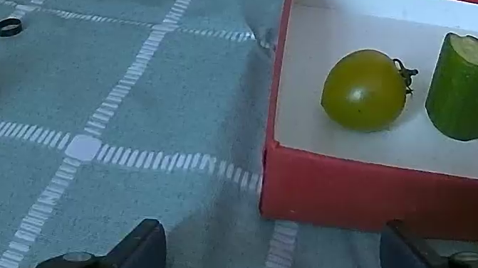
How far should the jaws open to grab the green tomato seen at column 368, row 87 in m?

0.035 metres.

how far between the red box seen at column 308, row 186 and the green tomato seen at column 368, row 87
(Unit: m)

0.059 metres.

